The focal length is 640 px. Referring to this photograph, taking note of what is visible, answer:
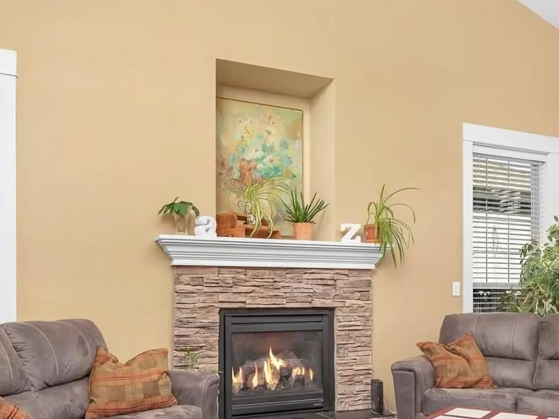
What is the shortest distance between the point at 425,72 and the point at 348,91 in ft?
2.41

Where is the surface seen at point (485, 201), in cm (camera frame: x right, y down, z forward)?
(175, -6, 535)

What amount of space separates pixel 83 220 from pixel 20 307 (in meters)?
0.64

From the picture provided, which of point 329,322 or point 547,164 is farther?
point 547,164

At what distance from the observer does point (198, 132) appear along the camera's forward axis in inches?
175

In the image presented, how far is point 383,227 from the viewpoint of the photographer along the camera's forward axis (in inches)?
186

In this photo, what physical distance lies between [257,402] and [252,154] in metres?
1.84

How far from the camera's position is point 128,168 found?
4227 mm

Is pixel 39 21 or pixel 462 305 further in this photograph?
pixel 462 305

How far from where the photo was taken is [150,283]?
4180 mm

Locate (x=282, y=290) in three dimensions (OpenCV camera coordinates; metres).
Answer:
(0.03, 0.58, 4.42)

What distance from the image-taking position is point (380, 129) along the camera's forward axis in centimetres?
498

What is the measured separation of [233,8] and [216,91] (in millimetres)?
574

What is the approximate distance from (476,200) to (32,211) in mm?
3406

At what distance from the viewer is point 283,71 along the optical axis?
15.5 ft

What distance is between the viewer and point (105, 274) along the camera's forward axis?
13.4 feet

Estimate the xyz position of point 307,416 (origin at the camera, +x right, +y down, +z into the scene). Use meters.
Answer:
(0.20, 1.44, 4.28)

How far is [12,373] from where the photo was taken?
2.86 m

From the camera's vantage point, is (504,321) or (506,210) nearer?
(504,321)

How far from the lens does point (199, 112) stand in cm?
448

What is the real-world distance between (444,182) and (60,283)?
2.98 metres
